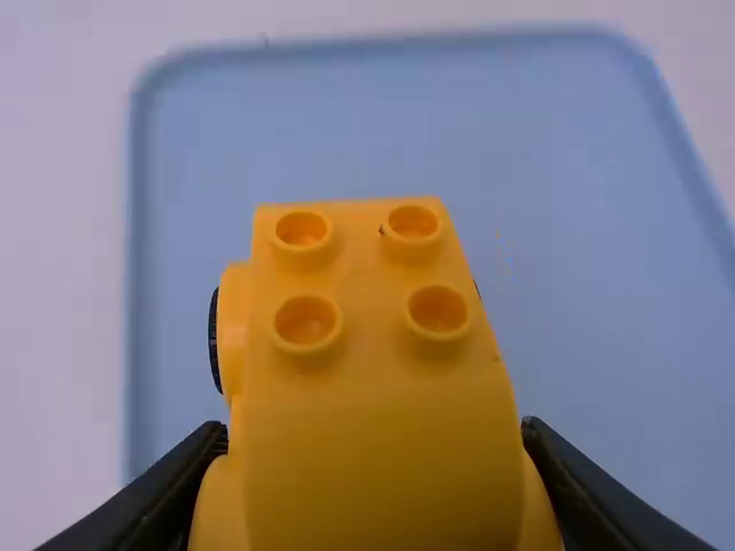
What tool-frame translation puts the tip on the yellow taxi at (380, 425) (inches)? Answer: right: 0.0 inches, up: 1.1 inches and back: 0.9 inches
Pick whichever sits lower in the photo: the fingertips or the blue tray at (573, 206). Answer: the fingertips
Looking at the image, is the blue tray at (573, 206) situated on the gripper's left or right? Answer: right
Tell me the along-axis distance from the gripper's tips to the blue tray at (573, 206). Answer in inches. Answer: approximately 5.9 inches
